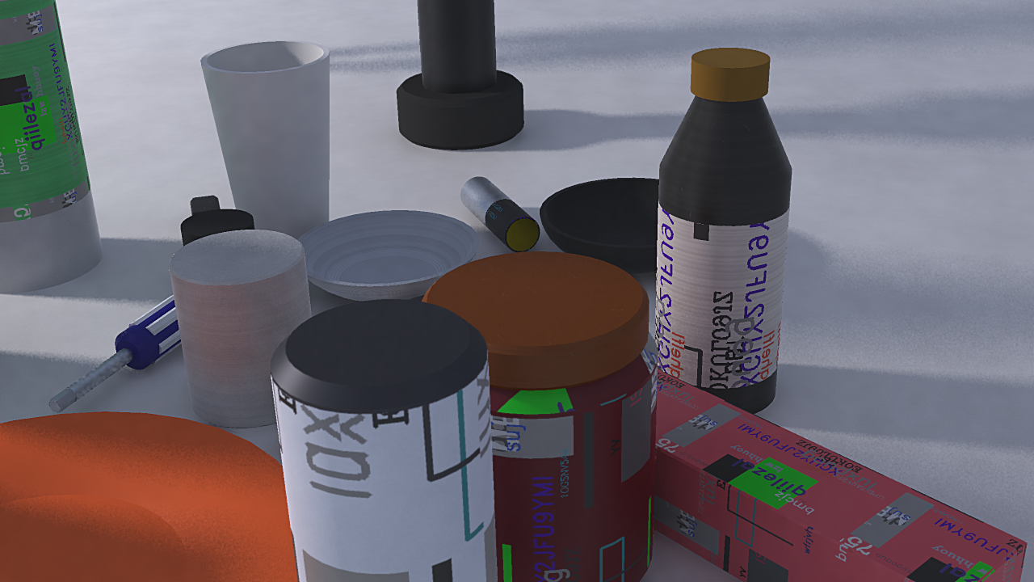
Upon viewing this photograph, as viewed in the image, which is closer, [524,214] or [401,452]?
[401,452]

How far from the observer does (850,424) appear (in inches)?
20.01

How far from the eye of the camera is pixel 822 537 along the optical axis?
38.5cm

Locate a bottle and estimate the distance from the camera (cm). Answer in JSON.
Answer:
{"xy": [724, 234], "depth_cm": 47.8}

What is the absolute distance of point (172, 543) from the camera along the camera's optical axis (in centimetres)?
44.2

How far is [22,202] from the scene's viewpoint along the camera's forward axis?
62.7 centimetres

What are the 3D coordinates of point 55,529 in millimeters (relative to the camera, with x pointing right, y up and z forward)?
(-169, -87, 451)

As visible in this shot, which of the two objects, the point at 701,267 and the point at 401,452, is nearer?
the point at 401,452

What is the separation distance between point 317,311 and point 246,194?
8.6 cm

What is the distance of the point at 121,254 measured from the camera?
688mm

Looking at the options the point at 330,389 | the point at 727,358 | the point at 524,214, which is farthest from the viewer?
the point at 524,214

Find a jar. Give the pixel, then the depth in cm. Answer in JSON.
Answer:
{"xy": [565, 412], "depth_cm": 36.4}

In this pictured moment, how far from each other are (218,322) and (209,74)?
0.186m

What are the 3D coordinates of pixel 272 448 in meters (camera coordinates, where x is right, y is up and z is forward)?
(-0.100, -0.064, 0.504)

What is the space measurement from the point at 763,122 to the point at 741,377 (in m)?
0.105

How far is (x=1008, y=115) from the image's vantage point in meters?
0.867

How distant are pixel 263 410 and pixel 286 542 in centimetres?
10.1

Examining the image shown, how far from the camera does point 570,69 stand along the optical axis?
1.004 metres

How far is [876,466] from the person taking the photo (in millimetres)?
480
